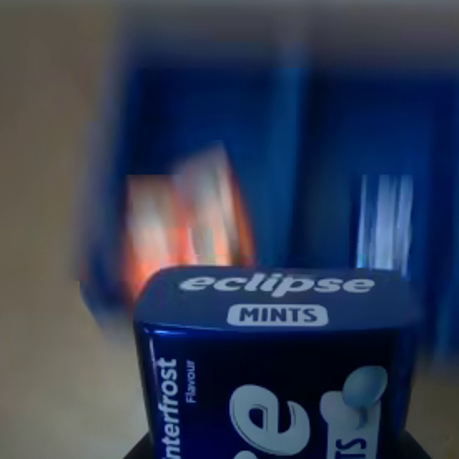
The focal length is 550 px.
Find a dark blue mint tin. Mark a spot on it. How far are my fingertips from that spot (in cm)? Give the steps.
Where the fingertips would meet: pixel (291, 433), depth ≈ 9.9 cm
Dark blue mint tin: pixel (276, 350), depth ≈ 6.3 cm
Ahead = object depth - fingertip depth = 6.3 - 9.9 = -3.6 cm
Right of the fingertips ≈ -0.2 cm
Down from the fingertips ≈ -2.1 cm
Distance = sqrt(ahead^2 + right^2 + down^2) = sqrt((-3.6)^2 + (-0.2)^2 + (-2.1)^2) = 4.2 cm
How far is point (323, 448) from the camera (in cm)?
6.7
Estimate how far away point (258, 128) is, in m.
0.376
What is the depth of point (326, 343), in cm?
6.3
